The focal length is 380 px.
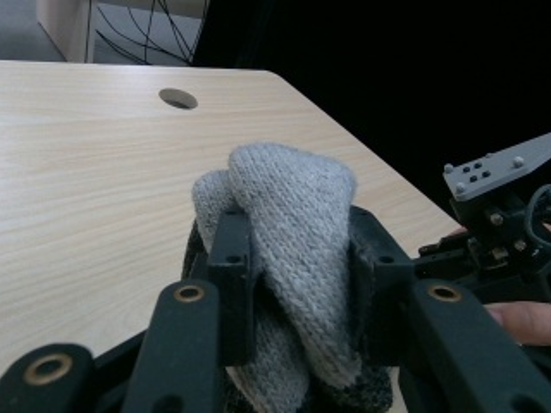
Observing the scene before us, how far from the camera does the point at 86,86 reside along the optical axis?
1.267ft

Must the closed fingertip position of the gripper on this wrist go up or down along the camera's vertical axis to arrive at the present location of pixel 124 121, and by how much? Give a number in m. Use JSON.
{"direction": "up", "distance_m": 0.094}

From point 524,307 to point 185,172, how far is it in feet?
0.919

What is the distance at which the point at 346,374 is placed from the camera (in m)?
0.079

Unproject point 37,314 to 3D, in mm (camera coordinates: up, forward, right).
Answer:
(-62, 208, -137)

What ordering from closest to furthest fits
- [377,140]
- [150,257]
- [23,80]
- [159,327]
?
[159,327] < [150,257] < [23,80] < [377,140]

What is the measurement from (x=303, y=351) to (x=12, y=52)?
1757 mm

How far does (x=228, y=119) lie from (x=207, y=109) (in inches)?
1.12

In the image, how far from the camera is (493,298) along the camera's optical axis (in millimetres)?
225

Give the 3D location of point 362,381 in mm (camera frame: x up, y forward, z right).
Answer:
(-39, 83, 19)

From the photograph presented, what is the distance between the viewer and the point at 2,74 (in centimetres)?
34.3

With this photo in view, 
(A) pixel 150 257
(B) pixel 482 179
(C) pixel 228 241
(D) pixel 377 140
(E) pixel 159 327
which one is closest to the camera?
(E) pixel 159 327

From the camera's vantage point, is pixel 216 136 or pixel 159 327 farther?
pixel 216 136

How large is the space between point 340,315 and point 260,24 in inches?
52.75

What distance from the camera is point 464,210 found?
0.789 feet

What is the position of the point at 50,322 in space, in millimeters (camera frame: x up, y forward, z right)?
(-66, 208, -129)

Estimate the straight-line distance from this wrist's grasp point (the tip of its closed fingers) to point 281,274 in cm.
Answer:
3.1

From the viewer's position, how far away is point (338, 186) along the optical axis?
0.329 feet

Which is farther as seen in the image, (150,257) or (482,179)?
(150,257)

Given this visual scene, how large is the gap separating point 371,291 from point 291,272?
1.8cm

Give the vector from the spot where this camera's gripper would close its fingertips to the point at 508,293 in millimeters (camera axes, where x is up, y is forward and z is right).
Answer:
(-43, 108, 130)

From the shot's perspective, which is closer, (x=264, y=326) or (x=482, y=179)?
(x=264, y=326)

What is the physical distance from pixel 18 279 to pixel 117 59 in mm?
1648

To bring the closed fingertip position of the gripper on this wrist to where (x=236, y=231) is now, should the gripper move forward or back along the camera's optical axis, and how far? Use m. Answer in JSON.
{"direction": "back", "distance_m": 0.027}

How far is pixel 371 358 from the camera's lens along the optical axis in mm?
78

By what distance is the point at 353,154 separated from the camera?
53.0 cm

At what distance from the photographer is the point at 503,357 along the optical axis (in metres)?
0.053
